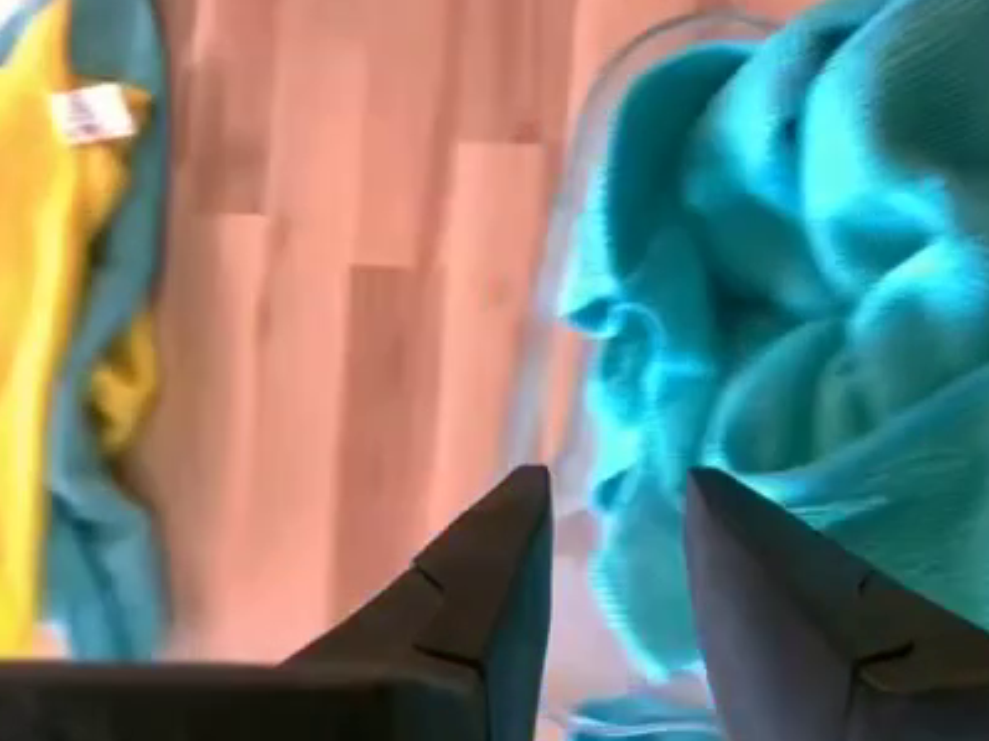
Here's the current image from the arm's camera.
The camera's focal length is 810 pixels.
Looking at this photo's reflection in a mirror, which side of the picture is the teal towel seen at 953,286 on, left or right?
left
Sliding the camera sideways to get the white tag seen at 92,117 out of the shot quickest, which way should it move, left or right?
right
From the wrist camera's view, which side of the white tag seen at 92,117 faces away from the gripper: left or right?
left
